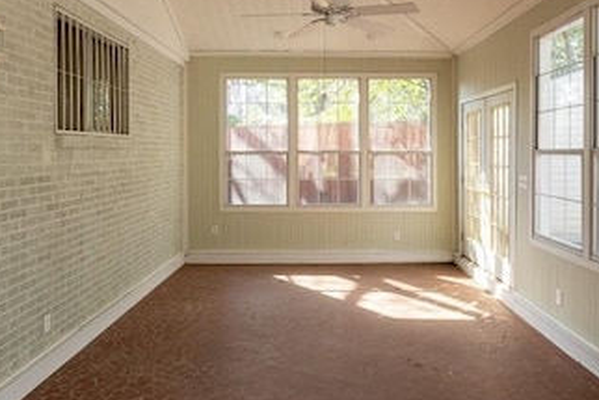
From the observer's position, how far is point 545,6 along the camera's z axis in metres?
4.29

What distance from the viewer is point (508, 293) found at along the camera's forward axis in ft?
17.4

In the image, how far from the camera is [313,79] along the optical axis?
729 cm

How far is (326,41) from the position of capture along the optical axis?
22.8 feet

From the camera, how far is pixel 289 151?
7390 millimetres

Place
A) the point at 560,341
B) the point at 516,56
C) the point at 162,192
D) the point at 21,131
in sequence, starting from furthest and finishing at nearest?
the point at 162,192 > the point at 516,56 > the point at 560,341 > the point at 21,131

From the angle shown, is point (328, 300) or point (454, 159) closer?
point (328, 300)

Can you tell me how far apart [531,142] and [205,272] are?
418 centimetres

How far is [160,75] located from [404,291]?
3692 mm

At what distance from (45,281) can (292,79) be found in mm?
4497

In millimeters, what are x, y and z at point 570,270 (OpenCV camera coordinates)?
(2050, 526, 4090)

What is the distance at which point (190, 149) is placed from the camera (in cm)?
738

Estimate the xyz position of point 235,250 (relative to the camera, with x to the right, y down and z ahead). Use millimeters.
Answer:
(-860, 662, 7479)

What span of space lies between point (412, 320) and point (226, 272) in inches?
110

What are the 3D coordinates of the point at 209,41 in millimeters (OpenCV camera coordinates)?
(-1177, -2087, 7048)

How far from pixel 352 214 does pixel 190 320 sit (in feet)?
10.1

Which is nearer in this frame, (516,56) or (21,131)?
(21,131)

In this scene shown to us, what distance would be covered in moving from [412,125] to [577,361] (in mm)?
4035

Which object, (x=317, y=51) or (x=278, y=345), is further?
(x=317, y=51)

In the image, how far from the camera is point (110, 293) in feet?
16.0

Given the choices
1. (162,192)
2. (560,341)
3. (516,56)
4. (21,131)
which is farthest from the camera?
(162,192)

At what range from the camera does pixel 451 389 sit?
3519mm

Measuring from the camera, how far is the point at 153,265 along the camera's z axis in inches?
243
